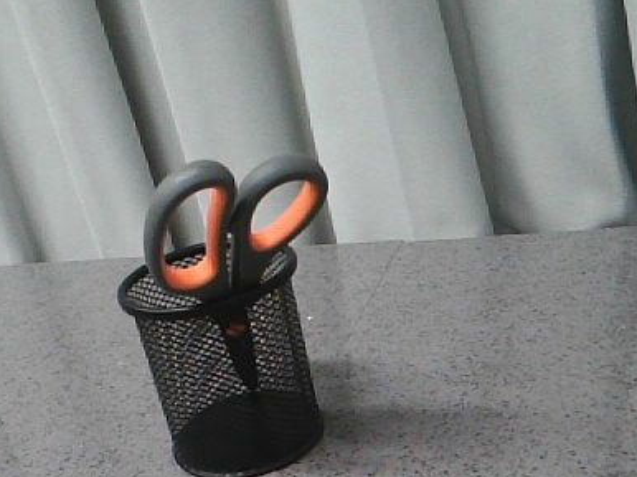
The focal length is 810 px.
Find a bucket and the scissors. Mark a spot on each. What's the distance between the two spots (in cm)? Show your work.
Bucket: at (226, 378), depth ≈ 38.0 cm
Scissors: at (233, 221), depth ≈ 32.3 cm
Offset in the image plane ≈ 6.6 cm
Depth offset = 38.0 - 32.3 = 5.7 cm
Total distance = √(offset in the image plane² + depth offset²) = √(6.6² + 5.7²) = 8.7 cm
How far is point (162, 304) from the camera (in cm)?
40.8
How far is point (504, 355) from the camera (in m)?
0.46
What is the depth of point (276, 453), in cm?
39.5
